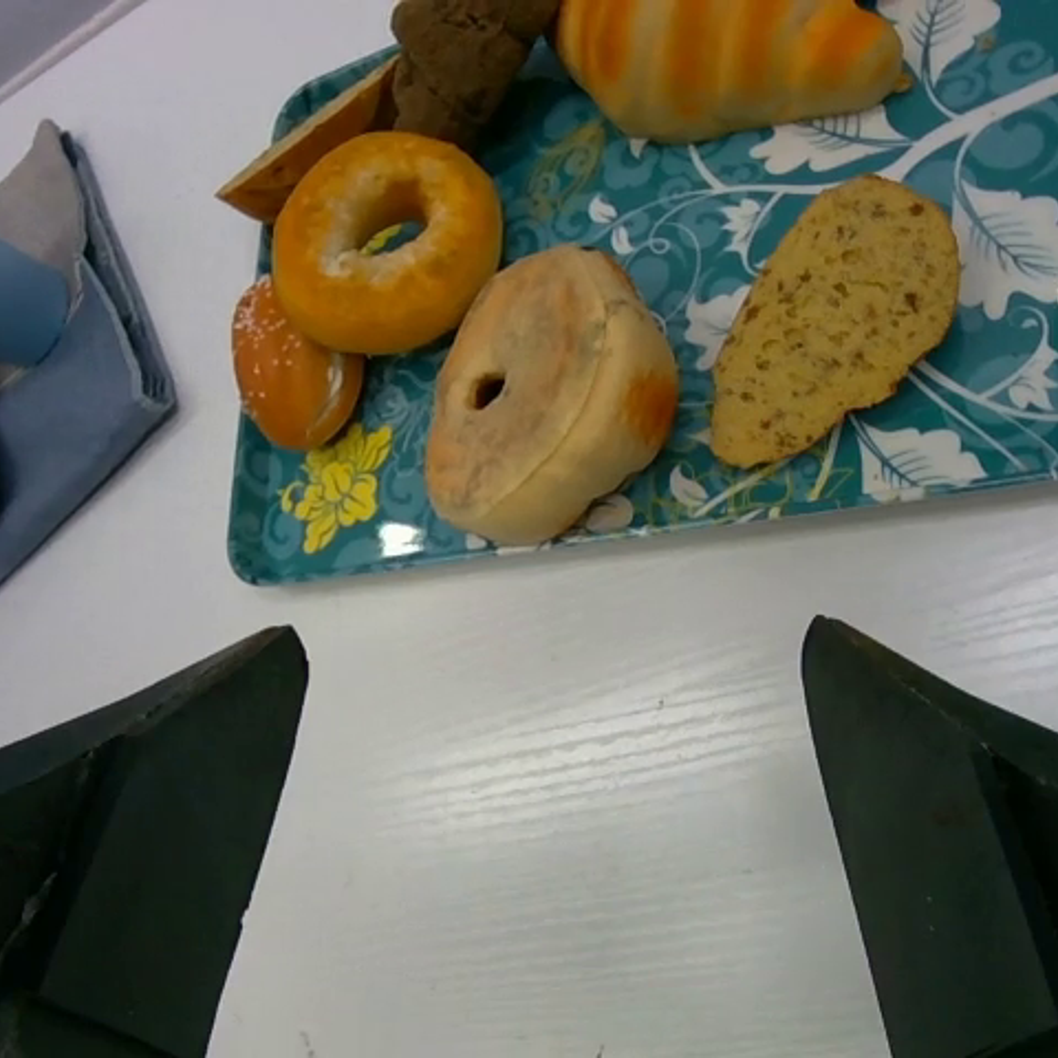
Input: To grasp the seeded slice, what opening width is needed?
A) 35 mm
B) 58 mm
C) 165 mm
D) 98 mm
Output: B) 58 mm
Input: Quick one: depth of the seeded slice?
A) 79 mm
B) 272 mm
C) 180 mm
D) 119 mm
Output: B) 272 mm
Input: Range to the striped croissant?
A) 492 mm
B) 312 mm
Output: B) 312 mm
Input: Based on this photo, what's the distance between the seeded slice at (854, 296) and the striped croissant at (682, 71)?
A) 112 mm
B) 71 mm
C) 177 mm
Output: A) 112 mm
